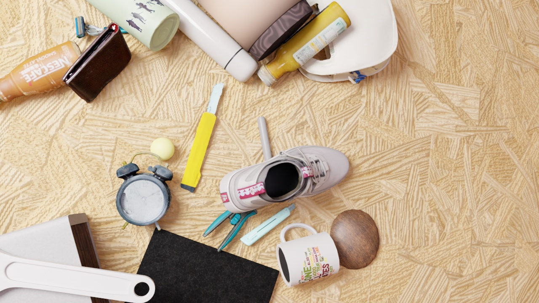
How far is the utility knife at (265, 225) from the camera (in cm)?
70.4
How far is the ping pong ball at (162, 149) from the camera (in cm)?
66.3
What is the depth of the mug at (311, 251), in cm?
68.8
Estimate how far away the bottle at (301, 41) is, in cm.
70.3
